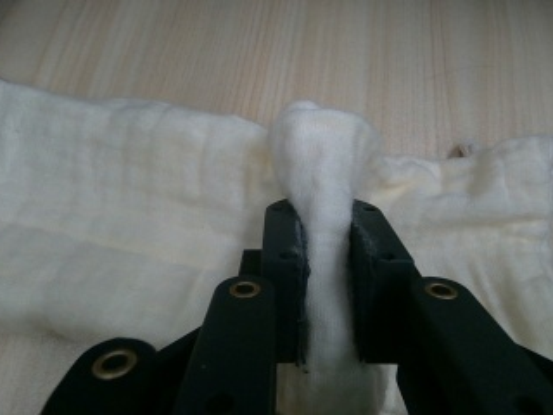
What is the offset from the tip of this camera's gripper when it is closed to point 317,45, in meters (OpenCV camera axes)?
(0.004, -0.074, 0.040)

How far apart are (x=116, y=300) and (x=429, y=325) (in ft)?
0.226

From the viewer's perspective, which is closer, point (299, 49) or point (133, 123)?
point (133, 123)

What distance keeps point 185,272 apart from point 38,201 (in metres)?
0.044

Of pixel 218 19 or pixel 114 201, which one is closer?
pixel 114 201

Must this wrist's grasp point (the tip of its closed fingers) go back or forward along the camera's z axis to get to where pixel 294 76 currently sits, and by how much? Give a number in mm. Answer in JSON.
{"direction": "forward", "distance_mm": 32}

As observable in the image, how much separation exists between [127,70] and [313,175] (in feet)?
0.286

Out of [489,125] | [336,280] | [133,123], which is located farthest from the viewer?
[489,125]

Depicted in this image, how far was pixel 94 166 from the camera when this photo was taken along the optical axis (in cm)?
10.3

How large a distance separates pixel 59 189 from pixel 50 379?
5.0cm

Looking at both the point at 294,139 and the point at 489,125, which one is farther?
the point at 489,125

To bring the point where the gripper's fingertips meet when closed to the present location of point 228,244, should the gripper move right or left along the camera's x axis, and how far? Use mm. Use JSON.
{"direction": "left", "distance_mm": 25}

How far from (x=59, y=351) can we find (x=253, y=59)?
0.117 meters

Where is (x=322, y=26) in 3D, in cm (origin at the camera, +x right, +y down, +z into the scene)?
(1.9, -7.6, 15.8)

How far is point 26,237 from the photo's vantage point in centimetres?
9.5

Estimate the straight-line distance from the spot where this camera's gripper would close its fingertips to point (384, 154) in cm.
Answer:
3.2

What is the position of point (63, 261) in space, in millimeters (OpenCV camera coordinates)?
(-52, 13, 93)

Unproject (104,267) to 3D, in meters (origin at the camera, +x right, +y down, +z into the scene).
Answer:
(-0.042, 0.015, 0.093)

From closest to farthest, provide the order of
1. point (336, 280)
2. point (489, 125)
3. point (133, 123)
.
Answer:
1. point (336, 280)
2. point (133, 123)
3. point (489, 125)

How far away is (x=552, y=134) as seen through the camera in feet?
0.467

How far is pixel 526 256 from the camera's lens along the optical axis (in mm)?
96

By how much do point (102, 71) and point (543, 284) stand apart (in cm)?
15.8

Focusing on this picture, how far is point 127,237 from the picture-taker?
3.78 inches

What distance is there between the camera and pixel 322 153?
0.367 ft

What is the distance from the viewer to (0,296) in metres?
0.087

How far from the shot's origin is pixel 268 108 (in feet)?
0.449

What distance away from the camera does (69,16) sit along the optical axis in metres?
0.152
